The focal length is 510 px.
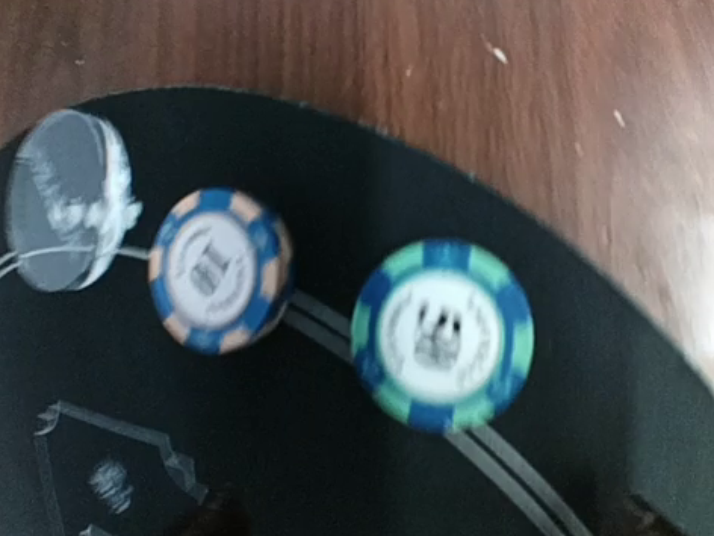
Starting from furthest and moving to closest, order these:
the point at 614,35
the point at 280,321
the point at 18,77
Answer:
1. the point at 18,77
2. the point at 280,321
3. the point at 614,35

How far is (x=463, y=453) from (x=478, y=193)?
0.197 feet

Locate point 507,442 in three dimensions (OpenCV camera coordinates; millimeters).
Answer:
(34, 40, 108)

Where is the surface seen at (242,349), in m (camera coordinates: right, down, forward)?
(-0.030, 0.021, 0.132)

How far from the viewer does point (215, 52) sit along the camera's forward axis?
0.138 m

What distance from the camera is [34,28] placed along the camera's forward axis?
0.578 ft

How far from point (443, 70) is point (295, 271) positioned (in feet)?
0.199

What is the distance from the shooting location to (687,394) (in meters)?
0.093

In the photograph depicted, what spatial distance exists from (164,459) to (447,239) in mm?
109

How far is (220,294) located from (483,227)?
0.064 metres

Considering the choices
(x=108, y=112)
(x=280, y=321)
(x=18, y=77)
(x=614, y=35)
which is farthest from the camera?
(x=18, y=77)

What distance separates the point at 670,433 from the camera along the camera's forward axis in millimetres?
94

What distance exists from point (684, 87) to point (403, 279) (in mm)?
78

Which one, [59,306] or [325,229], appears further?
[59,306]

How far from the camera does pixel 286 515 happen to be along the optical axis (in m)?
0.129

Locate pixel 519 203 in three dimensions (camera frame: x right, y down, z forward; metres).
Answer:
(0.036, -0.014, 0.108)

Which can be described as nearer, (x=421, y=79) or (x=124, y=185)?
(x=421, y=79)

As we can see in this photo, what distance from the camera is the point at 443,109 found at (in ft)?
0.374

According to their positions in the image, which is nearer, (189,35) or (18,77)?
(189,35)

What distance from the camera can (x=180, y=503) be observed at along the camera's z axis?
144 millimetres

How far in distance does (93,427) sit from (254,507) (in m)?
0.068

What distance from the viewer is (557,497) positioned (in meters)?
0.104

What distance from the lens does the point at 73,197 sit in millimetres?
148
